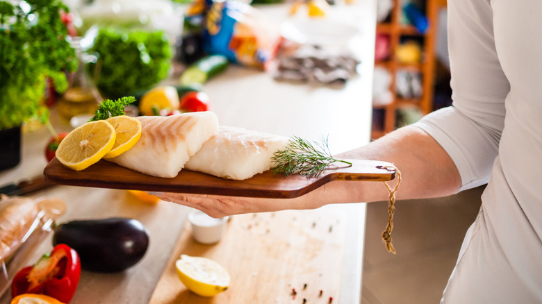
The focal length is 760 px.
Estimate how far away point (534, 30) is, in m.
0.853
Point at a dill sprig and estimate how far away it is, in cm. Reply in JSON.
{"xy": [304, 157], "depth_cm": 90.2}
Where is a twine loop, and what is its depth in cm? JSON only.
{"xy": [390, 209], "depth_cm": 89.8}
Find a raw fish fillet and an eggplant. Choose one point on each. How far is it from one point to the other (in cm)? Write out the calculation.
Raw fish fillet: pixel (169, 142), depth ≈ 90.1 cm
Eggplant: pixel (104, 242), depth ≈ 101.0 cm
Difference across the image ≈ 16.7 cm
Depth difference = 101.0 - 90.1 = 10.9 cm
Total distance = √(difference across the image² + depth difference²) = √(16.7² + 10.9²) = 19.9 cm
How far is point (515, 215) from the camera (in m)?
0.888
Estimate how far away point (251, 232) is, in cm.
112.5
